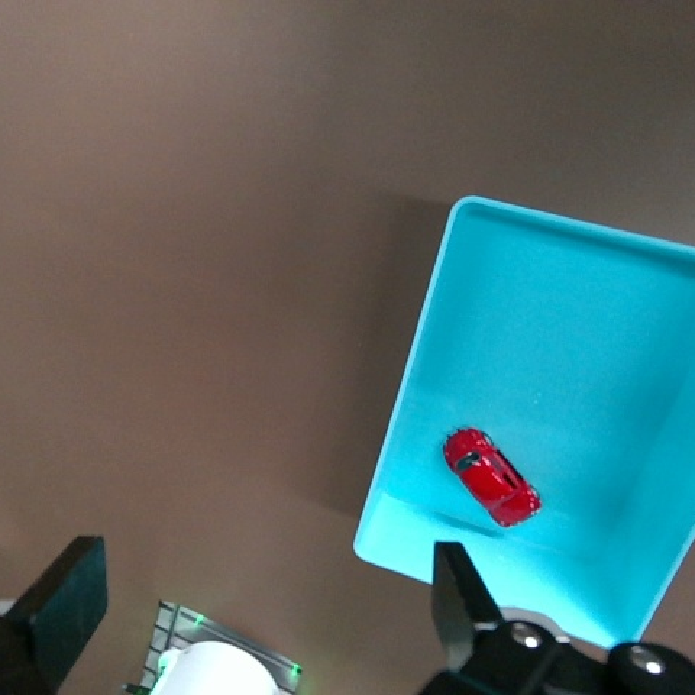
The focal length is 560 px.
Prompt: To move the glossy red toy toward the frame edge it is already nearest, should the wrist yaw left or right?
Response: left

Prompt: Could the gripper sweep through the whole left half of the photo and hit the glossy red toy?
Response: no

